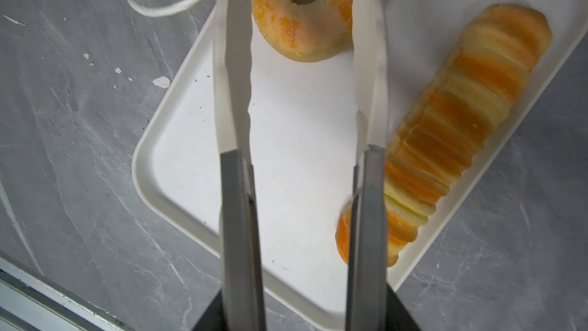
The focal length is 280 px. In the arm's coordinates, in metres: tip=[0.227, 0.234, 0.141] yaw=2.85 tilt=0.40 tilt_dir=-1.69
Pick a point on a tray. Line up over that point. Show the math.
Tray: at (275, 134)
Going straight down, the gripper lands at: (312, 190)
Offset right in the picture ≈ -0.028 m
Offset up in the picture ≈ 0.041 m
Picture right, in the arm's axes = (cos(yaw), sin(yaw)) = (cos(2.85), sin(2.85)) = (-0.958, 0.287)
Picture up, in the arm's axes = (-sin(yaw), cos(yaw)) = (-0.287, -0.958)
Move = offset right × picture right + offset up × picture up = -0.028 × (-0.958, 0.287) + 0.041 × (-0.287, -0.958) = (0.015, -0.047) m
New position = tip + move = (0.227, 0.234) + (0.015, -0.047) = (0.242, 0.187) m
Distance to move = √(0.015² + (-0.047)²) = 0.049 m
Lined up already (within 0.02 m)? 0.049 ≥ 0.02, so no
